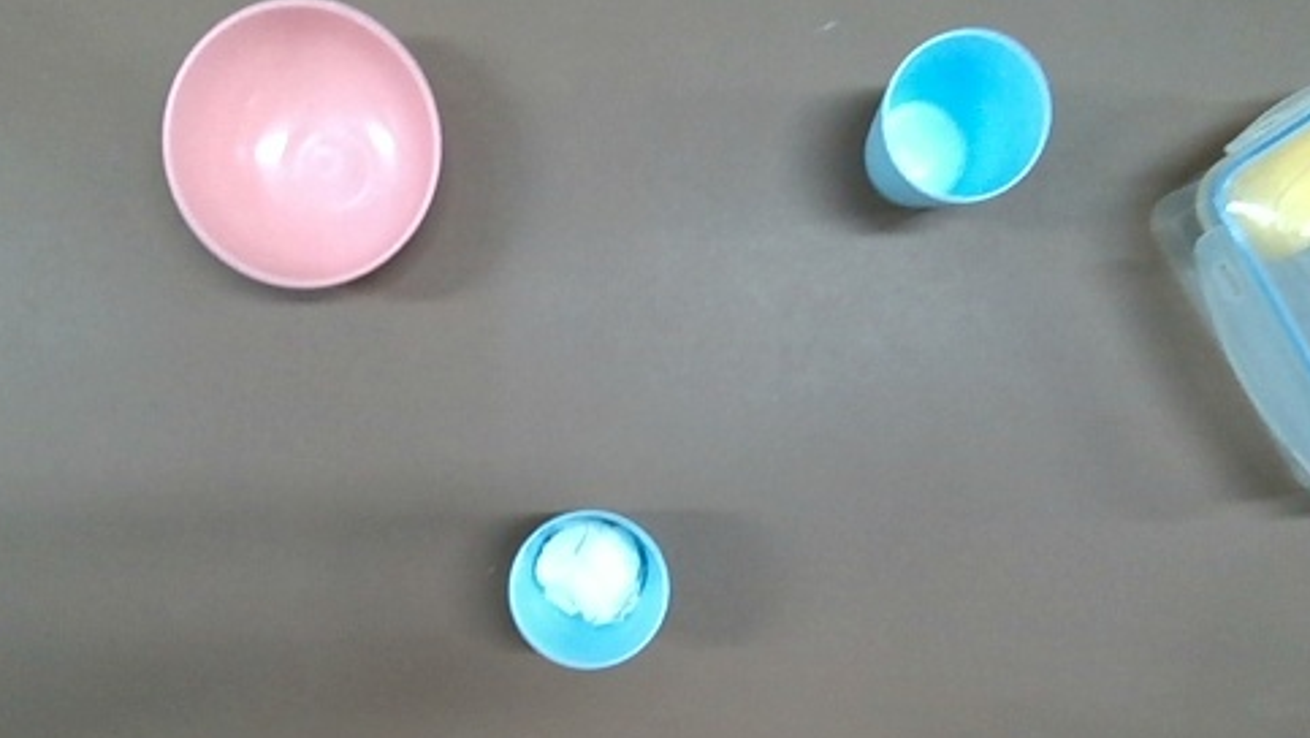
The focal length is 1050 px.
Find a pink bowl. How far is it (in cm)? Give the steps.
Position in the image: (302, 139)
Endpoints: (164, 142), (440, 142)
Size in pixels = 440 - 164 = 276 px
Real size ≈ 13.3 cm
Distance = focal length × real size / size in pixels = 1050 × 13.3 / 276 = 50.6 cm
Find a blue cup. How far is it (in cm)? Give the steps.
Position in the image: (964, 112)
Endpoints: (958, 31), (958, 202)
Size in pixels = 202 - 31 = 171 px
Real size ≈ 8.3 cm
Distance = focal length × real size / size in pixels = 1050 × 8.3 / 171 = 51.0 cm
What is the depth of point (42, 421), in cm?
57.1
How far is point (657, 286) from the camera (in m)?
0.564
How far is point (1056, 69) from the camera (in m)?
0.549
